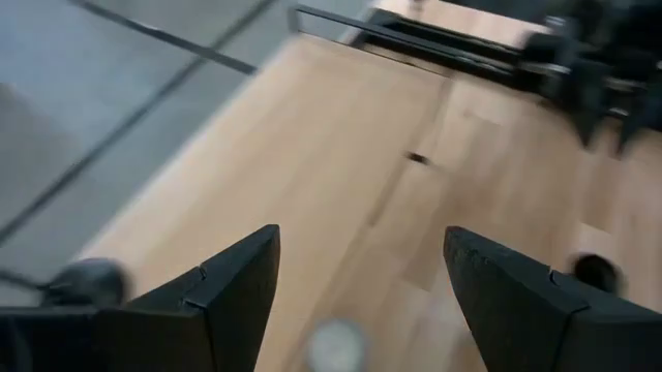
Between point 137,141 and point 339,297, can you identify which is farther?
point 137,141

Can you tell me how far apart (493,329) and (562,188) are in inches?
17.88

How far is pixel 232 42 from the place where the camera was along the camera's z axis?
2026 mm

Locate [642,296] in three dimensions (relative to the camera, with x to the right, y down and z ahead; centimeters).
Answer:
(34.5, 12.0, 37.0)

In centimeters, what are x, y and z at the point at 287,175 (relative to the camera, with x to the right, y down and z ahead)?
(-4.2, -1.2, 30.5)

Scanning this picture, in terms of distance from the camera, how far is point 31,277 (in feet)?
4.317

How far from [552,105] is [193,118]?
1.616m

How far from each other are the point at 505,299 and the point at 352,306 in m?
0.327

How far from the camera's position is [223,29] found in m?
2.106

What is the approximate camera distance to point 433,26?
2.000 ft

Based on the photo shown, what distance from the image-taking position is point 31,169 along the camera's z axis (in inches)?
62.97

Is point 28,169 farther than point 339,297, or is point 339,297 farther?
point 28,169

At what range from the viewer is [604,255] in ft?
1.298

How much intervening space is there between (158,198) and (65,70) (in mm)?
2327

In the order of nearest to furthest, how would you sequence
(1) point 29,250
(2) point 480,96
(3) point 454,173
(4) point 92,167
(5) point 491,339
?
1. (5) point 491,339
2. (3) point 454,173
3. (2) point 480,96
4. (1) point 29,250
5. (4) point 92,167

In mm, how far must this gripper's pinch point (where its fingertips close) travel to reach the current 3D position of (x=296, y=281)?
159

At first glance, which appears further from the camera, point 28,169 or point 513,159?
point 28,169

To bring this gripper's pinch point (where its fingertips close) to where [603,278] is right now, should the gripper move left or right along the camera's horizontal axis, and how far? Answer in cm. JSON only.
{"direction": "right", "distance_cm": 17.5}

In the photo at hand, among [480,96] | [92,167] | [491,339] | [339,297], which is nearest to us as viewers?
[491,339]

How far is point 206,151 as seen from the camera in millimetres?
324

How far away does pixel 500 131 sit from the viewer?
50.0 centimetres

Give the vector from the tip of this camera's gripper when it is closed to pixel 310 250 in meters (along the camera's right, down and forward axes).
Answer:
(-0.028, 0.030, 0.157)

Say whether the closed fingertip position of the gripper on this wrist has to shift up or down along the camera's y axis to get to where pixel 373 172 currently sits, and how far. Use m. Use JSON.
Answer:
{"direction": "up", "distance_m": 0.034}

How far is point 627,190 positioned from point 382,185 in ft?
1.229

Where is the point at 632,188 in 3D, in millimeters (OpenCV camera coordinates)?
(397, 0, 439)

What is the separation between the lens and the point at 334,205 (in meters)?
0.287

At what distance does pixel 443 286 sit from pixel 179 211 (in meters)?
0.295
